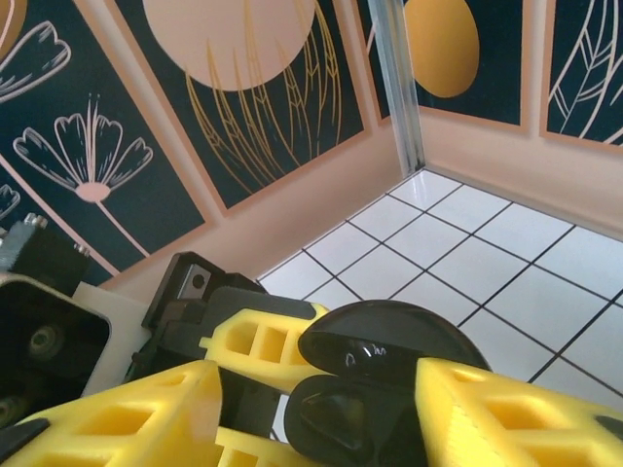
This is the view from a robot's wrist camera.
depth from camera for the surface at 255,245 72.5 cm
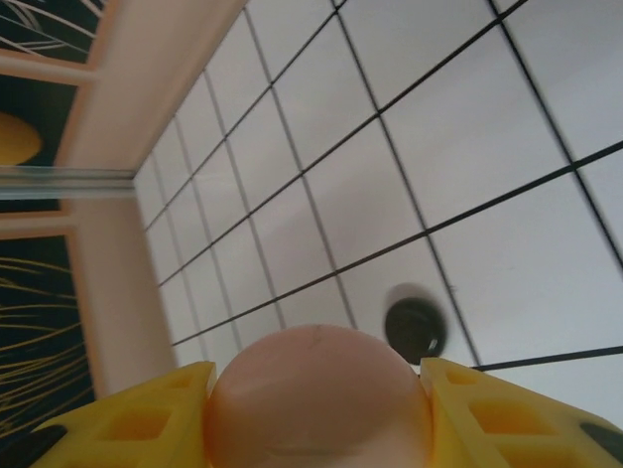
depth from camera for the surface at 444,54 26.3 cm
